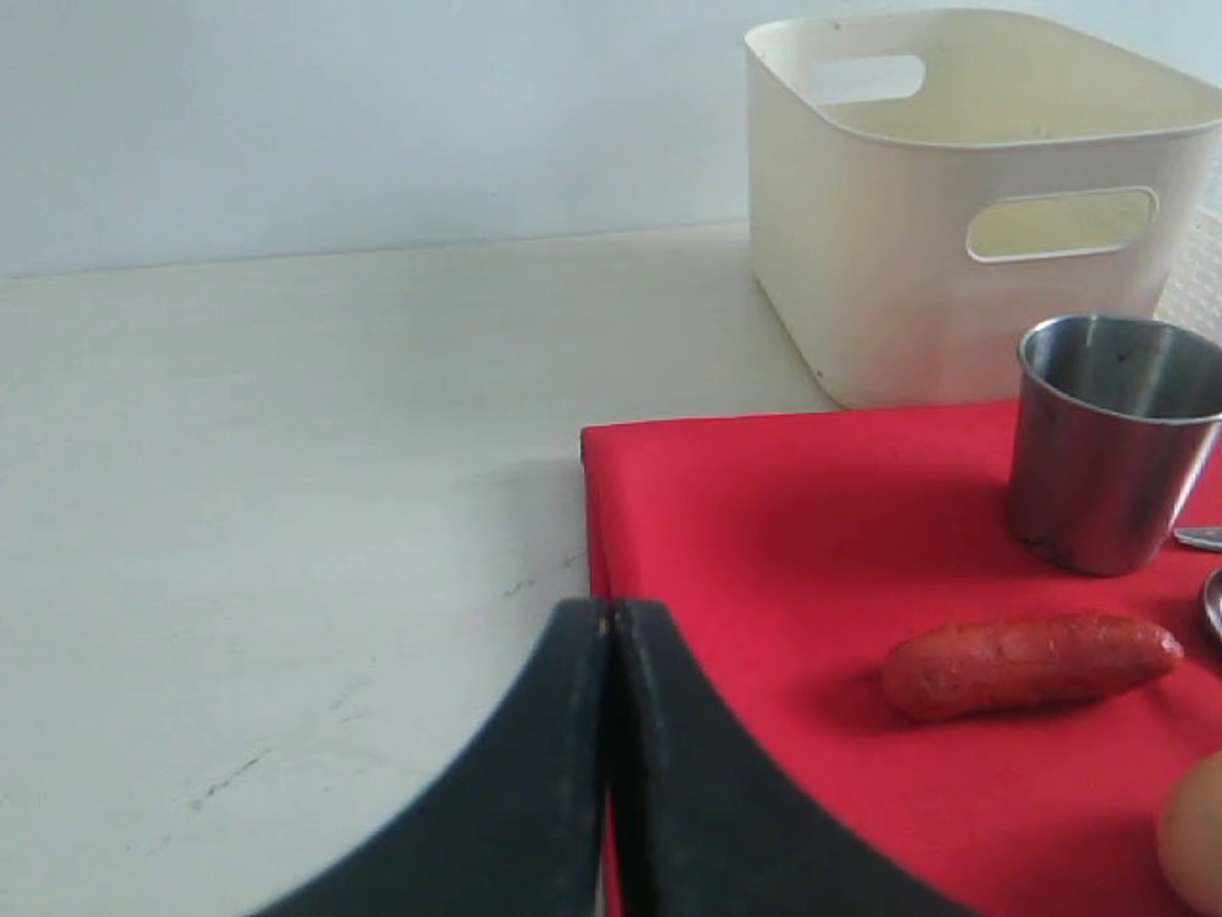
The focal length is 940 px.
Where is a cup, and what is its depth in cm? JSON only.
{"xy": [1112, 440], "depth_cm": 34.2}
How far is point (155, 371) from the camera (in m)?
0.55
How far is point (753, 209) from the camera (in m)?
0.59
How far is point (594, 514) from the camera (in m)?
0.41
